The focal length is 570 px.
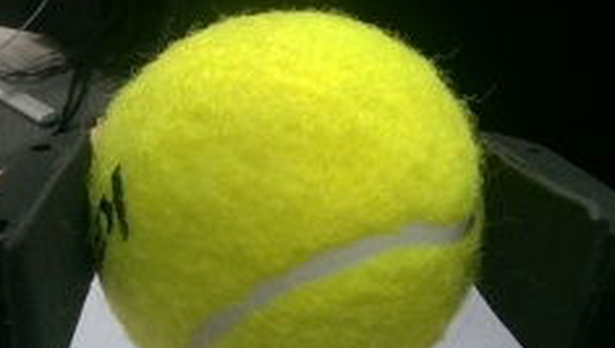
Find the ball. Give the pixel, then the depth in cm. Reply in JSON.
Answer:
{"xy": [286, 210], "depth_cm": 7.7}

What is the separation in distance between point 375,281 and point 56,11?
81.45 inches

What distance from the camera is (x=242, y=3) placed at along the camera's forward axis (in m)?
1.548

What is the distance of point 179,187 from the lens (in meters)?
0.080

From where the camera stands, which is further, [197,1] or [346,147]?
[197,1]

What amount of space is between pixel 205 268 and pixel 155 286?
0.035 feet

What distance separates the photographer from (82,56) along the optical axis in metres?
1.952

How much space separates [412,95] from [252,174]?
2.7cm

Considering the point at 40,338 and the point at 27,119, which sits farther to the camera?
the point at 27,119

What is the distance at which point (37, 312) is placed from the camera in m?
0.076

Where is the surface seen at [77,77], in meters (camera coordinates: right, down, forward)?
(-0.824, -0.347, 1.980)

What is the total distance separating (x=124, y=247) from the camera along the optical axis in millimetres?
88

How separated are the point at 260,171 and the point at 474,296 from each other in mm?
409

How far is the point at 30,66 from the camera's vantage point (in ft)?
6.652

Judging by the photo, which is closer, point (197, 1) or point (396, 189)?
point (396, 189)

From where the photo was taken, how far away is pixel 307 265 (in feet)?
0.255

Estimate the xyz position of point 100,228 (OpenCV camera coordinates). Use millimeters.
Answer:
(-36, 9, 95)

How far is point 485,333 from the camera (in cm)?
42.0
